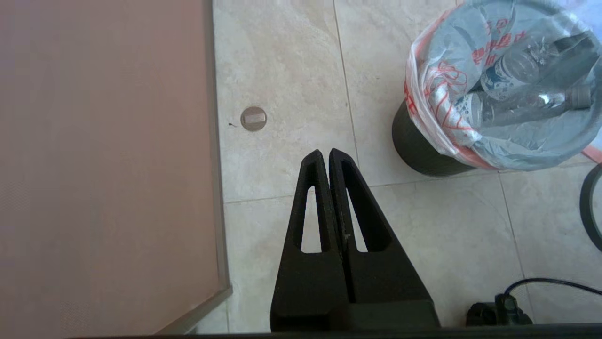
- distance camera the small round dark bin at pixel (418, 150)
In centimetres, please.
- 56.6cm
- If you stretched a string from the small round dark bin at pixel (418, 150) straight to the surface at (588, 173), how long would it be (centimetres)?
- 43.2cm
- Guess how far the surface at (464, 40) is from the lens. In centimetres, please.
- 42.1cm
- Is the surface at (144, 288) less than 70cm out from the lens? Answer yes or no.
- yes
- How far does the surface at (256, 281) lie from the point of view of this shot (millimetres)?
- 616mm
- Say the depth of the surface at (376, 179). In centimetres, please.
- 66.2cm
